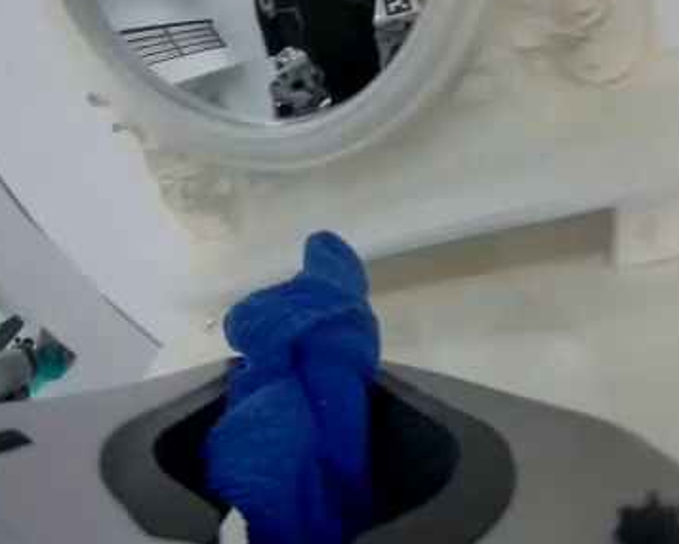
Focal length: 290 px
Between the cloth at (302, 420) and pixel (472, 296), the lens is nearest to the cloth at (302, 420).
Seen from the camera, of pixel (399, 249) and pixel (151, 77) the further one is pixel (151, 77).
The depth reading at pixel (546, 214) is 17.4 cm.
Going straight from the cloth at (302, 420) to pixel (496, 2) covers 30.4 cm.
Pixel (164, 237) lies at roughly 55.9 cm from the camera.
